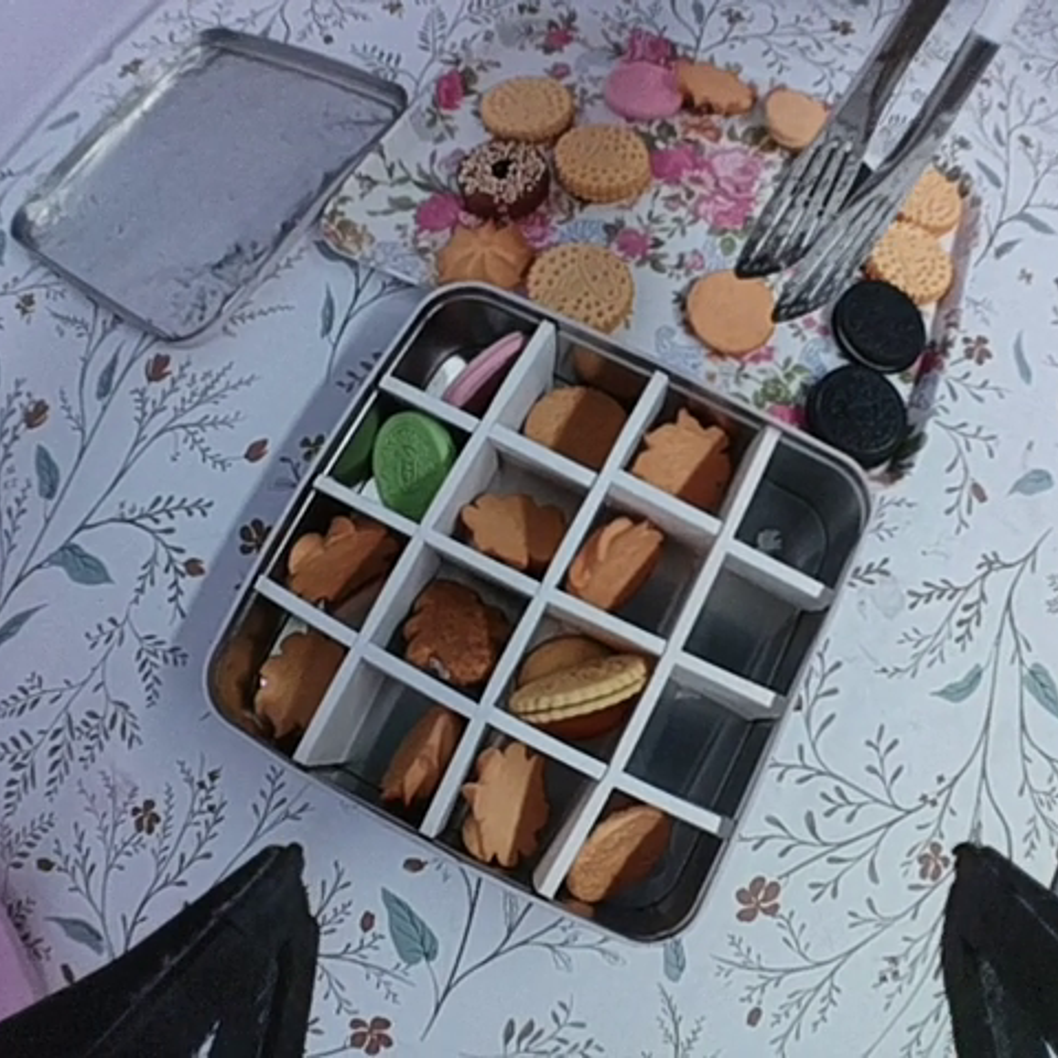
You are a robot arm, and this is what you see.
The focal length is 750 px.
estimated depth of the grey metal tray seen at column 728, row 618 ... 30 cm
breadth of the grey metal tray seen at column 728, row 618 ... 18 cm
